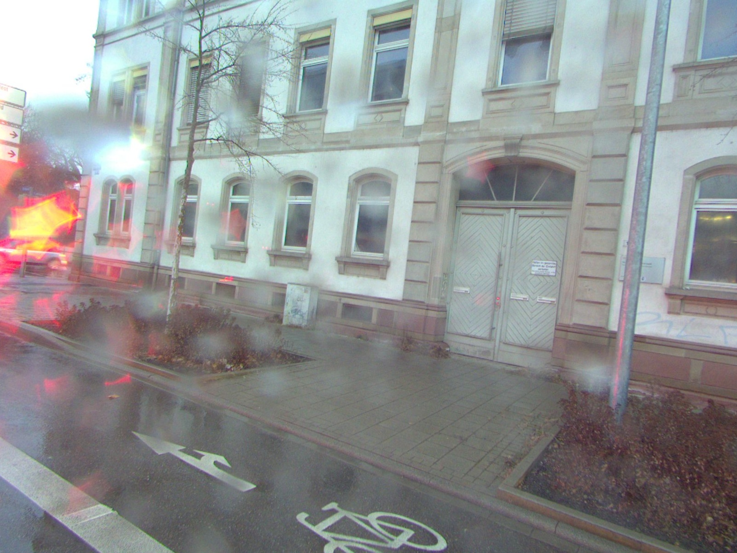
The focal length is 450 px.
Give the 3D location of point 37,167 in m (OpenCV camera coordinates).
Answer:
(-10.45, -3.29, 14.86)

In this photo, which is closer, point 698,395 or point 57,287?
point 698,395

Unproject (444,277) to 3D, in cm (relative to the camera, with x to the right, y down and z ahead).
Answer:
(168, 2, 996)

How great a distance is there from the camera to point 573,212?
851 cm

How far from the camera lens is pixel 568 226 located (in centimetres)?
883

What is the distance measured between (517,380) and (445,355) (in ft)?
6.25

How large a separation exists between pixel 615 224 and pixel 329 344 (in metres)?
6.11

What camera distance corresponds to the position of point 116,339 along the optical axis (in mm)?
7111

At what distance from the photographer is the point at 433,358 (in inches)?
355

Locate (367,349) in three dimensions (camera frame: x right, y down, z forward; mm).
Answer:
(-14, 1528, 9839)

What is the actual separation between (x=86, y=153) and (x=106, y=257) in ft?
12.0

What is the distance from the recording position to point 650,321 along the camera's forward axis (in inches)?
293

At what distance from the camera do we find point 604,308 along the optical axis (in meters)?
7.90

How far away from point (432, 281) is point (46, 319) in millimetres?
7657

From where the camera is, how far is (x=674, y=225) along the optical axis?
7501mm

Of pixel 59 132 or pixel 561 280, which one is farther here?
pixel 59 132

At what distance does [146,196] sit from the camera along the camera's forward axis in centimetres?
1593

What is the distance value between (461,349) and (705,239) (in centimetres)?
484

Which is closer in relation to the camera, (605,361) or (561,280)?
(605,361)

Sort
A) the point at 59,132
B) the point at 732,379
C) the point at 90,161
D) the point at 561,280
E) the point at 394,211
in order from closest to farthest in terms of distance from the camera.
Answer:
the point at 732,379, the point at 561,280, the point at 394,211, the point at 59,132, the point at 90,161

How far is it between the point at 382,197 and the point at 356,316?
2859 millimetres

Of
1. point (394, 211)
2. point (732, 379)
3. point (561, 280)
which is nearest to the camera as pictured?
point (732, 379)

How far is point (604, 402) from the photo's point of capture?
17.0 feet
